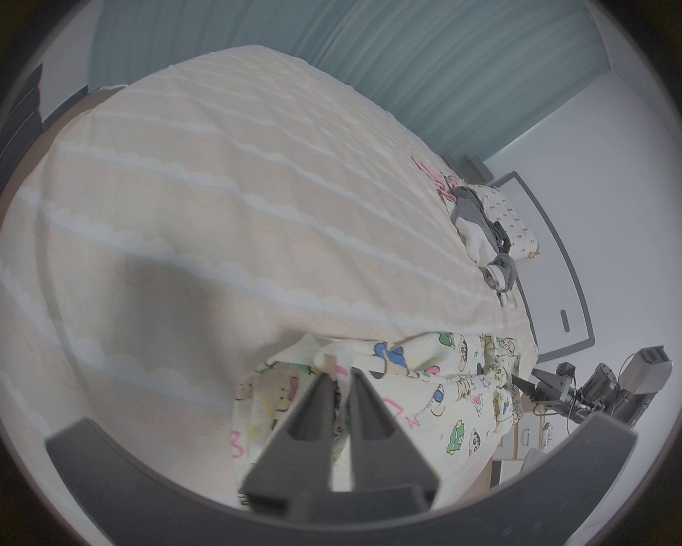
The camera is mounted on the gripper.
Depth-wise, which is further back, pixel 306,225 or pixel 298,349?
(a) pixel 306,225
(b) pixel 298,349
(a) pixel 306,225
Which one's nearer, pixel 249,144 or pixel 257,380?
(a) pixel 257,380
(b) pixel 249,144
(a) pixel 257,380
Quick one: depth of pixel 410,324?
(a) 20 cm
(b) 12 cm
(a) 20 cm
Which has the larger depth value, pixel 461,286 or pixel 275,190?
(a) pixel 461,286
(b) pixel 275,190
(a) pixel 461,286
